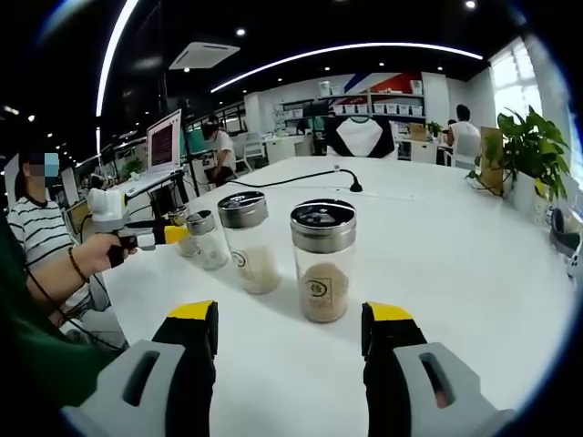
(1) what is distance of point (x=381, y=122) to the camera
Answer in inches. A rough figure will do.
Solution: Around 42 inches.
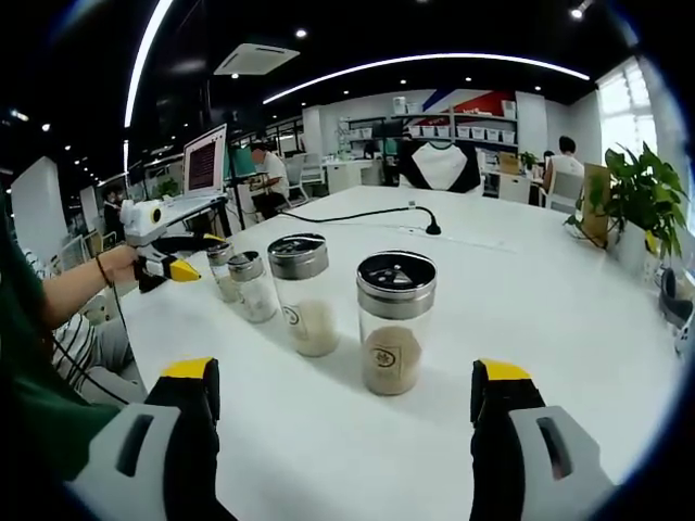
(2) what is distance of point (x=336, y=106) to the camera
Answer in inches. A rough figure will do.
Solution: Around 200 inches.
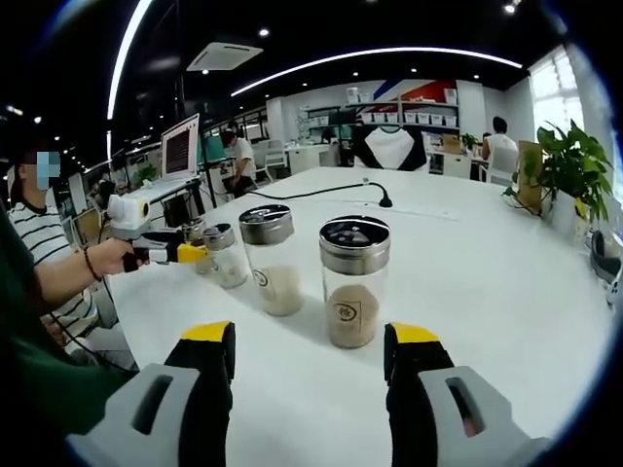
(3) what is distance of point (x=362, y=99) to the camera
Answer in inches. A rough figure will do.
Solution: Around 168 inches.
